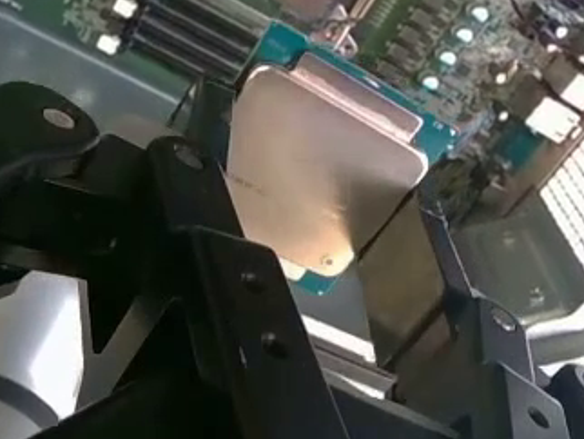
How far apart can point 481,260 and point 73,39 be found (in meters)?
0.23

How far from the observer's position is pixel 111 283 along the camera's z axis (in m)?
0.10

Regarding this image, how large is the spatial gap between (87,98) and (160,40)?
4.6 cm

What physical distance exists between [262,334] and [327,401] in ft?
0.03

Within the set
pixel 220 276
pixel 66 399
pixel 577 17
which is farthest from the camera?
pixel 66 399

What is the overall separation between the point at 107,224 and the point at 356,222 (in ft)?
0.21

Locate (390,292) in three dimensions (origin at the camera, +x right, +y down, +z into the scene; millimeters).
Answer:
(20, 14, 143)

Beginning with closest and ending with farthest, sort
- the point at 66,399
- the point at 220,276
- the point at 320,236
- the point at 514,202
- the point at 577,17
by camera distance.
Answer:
the point at 220,276, the point at 320,236, the point at 577,17, the point at 514,202, the point at 66,399

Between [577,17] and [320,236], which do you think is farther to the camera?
[577,17]

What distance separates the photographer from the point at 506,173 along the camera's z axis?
39.2 cm

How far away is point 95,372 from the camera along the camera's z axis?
99mm

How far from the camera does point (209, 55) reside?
0.36m

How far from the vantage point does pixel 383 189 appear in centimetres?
14.9

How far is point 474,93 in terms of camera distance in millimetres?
375

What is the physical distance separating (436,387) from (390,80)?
278 mm

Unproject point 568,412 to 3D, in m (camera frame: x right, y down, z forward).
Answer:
(0.042, 0.029, 0.110)

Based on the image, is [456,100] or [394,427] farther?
[456,100]

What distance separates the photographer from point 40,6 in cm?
34.7

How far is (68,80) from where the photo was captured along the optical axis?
1.147ft

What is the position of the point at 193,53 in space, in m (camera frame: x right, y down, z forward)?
(-0.050, -0.083, 0.357)

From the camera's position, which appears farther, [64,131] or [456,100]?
[456,100]

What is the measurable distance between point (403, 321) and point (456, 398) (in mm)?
31

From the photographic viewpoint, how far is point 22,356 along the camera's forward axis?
0.40m
